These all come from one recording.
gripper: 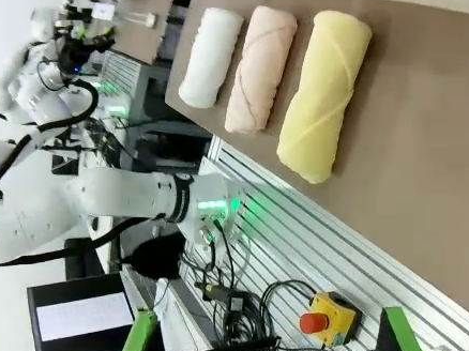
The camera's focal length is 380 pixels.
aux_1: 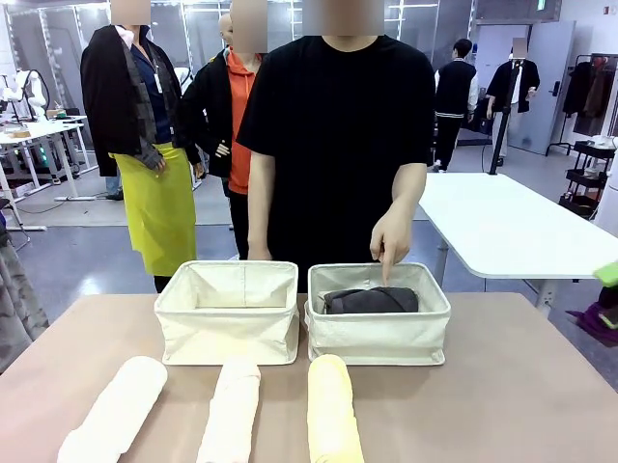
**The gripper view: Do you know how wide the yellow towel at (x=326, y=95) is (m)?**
Roughly 0.068 m.

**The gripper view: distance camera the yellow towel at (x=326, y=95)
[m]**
I'd estimate 0.464 m.

